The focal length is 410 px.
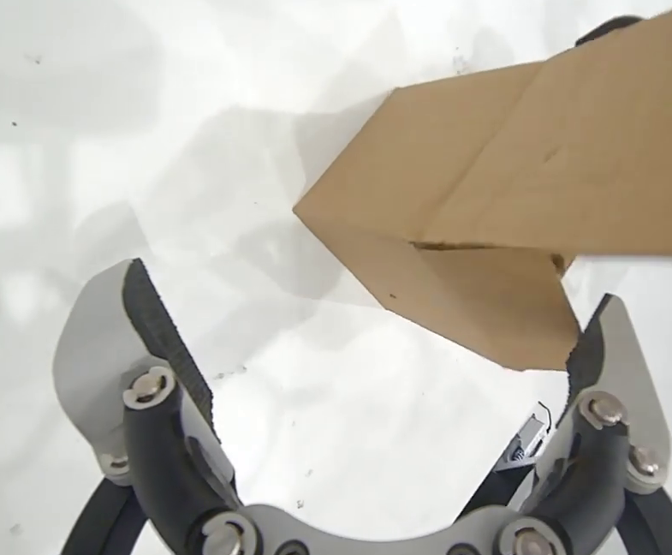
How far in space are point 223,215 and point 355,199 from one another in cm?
5.4

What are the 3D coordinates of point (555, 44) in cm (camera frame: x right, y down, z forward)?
(14.5, -15.5, 25.4)

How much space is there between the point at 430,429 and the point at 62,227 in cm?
23.3

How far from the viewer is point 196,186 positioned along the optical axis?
0.521ft

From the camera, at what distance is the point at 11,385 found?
14.1 cm

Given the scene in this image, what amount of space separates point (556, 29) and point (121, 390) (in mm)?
313

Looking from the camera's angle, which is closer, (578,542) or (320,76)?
(578,542)

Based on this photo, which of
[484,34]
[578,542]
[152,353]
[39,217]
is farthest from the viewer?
[484,34]

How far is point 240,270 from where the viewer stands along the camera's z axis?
0.175m

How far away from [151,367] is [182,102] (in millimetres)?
105

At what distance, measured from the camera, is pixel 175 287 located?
16.3 centimetres

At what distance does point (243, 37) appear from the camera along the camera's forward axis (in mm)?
155

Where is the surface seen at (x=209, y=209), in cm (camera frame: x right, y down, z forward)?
(-4.9, -2.6, 16.3)

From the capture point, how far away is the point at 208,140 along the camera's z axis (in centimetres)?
15.7

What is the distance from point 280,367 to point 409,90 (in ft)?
0.463

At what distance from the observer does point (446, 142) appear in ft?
0.450

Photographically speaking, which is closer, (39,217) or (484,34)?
(39,217)

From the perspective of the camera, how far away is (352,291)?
20.9 centimetres

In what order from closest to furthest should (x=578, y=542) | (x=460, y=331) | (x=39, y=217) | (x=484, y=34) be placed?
(x=578, y=542)
(x=39, y=217)
(x=460, y=331)
(x=484, y=34)

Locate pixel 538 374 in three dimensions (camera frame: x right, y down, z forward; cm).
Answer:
(17.4, 8.4, 33.6)

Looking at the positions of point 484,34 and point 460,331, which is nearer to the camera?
point 460,331

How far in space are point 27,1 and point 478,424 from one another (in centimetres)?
32.9

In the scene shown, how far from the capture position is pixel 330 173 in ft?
0.593
